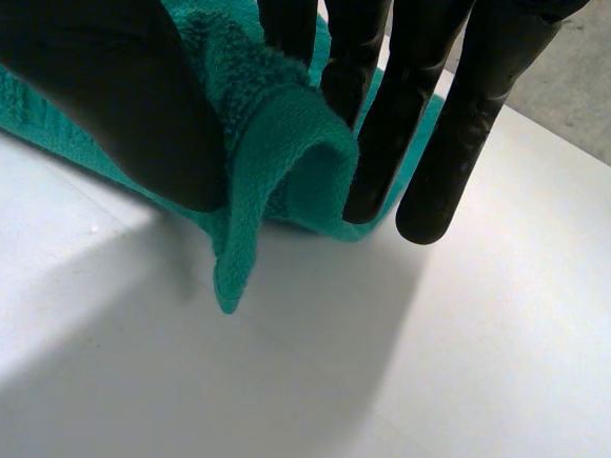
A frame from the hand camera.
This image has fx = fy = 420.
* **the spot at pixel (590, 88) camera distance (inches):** 20.1
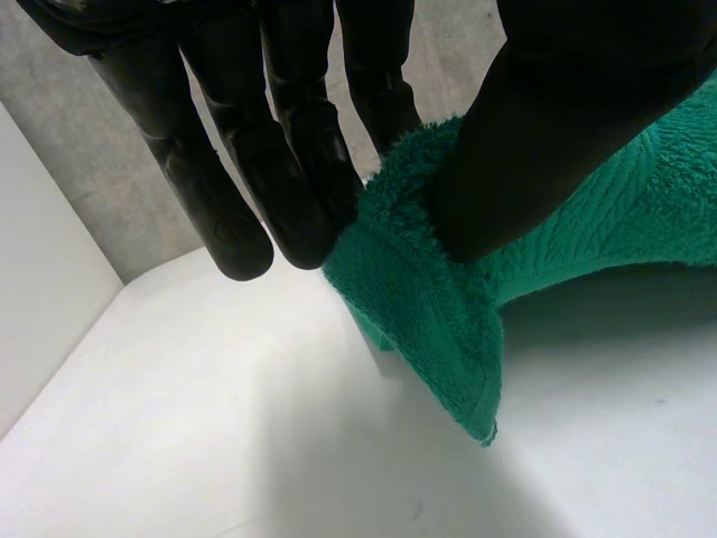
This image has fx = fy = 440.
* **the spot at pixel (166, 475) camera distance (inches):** 9.3
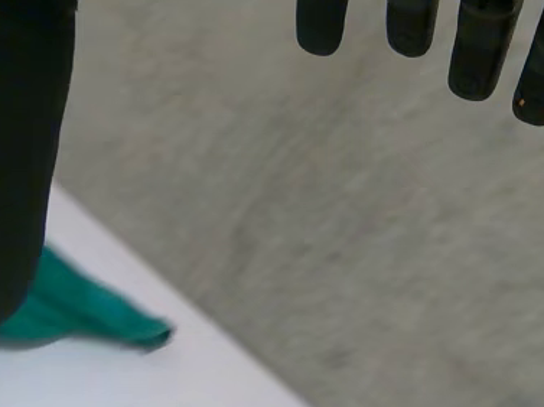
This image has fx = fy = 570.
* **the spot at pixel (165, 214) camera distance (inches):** 30.1
